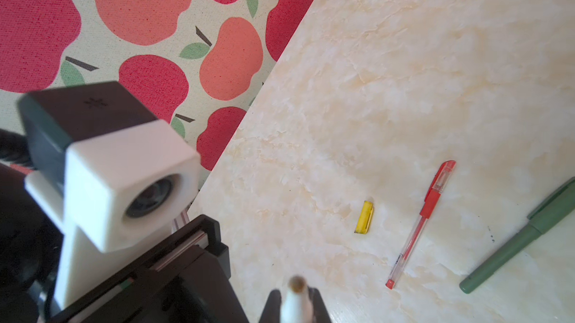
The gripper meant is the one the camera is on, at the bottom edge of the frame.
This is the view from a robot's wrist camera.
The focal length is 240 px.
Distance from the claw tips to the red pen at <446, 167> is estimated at 10.1 in.
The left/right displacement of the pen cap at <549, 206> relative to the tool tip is 8.8 in to the right.
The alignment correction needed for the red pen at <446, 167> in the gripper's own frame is 6.9 in to the right and 1.4 in down.
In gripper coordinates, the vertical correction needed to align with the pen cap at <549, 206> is 1.4 in down.
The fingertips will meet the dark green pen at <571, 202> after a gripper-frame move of 9.3 in to the right, 1.1 in down and 4.3 in forward.
